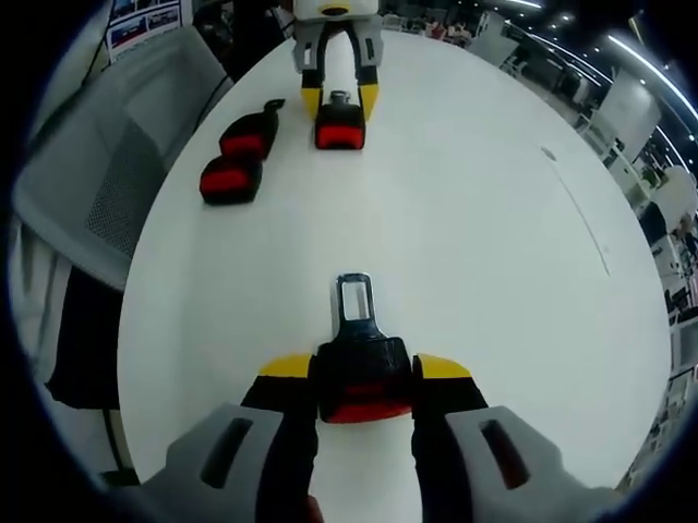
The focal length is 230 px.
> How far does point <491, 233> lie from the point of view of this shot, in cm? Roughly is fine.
roughly 20 centimetres
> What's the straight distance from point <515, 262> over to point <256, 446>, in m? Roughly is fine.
roughly 0.24 metres
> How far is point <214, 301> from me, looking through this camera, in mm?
roughly 143 millimetres
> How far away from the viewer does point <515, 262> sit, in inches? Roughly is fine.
roughly 8 inches
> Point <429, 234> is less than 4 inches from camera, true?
no
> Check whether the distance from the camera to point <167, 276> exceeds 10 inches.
no
